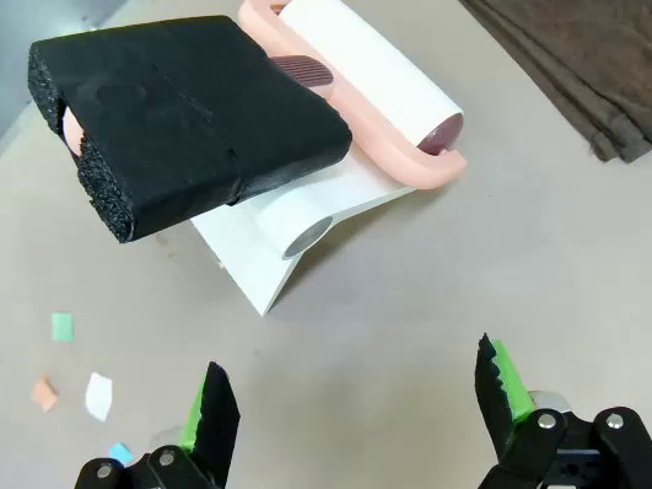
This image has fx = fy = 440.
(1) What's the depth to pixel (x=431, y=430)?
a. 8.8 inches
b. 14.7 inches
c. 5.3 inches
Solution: a
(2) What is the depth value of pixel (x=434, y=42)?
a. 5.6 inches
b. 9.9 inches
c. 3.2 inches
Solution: b
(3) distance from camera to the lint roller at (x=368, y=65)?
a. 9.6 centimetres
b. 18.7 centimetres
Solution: b
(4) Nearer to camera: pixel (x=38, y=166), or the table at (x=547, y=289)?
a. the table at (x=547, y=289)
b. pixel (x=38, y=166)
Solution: a
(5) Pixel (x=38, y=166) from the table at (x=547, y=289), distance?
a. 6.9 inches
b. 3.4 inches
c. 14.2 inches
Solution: c
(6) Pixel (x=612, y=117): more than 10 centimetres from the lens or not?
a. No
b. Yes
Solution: b
